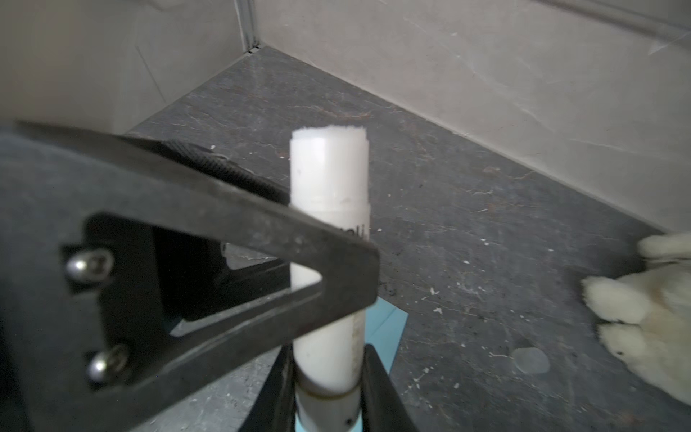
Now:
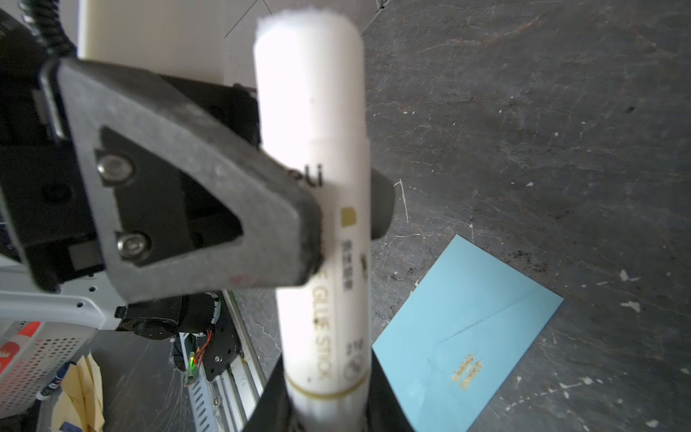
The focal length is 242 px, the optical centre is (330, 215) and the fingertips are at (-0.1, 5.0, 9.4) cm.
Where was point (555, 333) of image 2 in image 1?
[406, 341]
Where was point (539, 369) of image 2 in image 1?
[401, 373]
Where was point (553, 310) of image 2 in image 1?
[404, 323]
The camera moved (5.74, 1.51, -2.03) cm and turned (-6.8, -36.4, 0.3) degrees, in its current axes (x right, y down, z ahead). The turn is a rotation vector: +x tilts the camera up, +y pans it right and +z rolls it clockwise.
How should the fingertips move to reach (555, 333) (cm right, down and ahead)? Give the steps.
In image 1: (406, 341)
Lens distortion: small
Corrected for the turn = (406, 341) rotated by (6.8, 36.4, -0.3) degrees = (643, 365)
Parallax in x = 643 − 555 = 88 px
Pixels from centre = 643 − 330 = 313 px
Depth = (focal length × move right − pixels from centre × move ahead) ÷ parallax = (242 × 5.74 − 313 × (-2.03)) ÷ 88 = (1389.08 − (-635.39)) ÷ 88 = 2024.47 ÷ 88 = 23.0 cm
Right of the camera ≈ 21.4 cm
Down from the camera ≈ 10.4 cm
Offset = (right, down, depth) − fingertips = (21.4, 10.4, 23.0) − (-0.1, 5.0, 9.4) = (21.5, 5.4, 13.6) cm
Between the fingers? no
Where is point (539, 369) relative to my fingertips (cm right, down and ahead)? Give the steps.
In image 1: (401, 373)
Lens distortion: small
Corrected for the turn = (401, 373) rotated by (6.8, 36.4, -0.3) degrees = (627, 405)
Parallax in x = 627 − 539 = 88 px
Pixels from centre = 627 − 330 = 297 px
Depth = (focal length × move right − pixels from centre × move ahead) ÷ parallax = (242 × 5.74 − 297 × (-2.03)) ÷ 88 = (1389.08 − (-602.91)) ÷ 88 = 1991.99 ÷ 88 = 22.6 cm
Right of the camera ≈ 19.6 cm
Down from the camera ≈ 13.5 cm
Offset = (right, down, depth) − fingertips = (19.6, 13.5, 22.6) − (-0.1, 5.0, 9.4) = (19.7, 8.5, 13.2) cm
Between the fingers? no
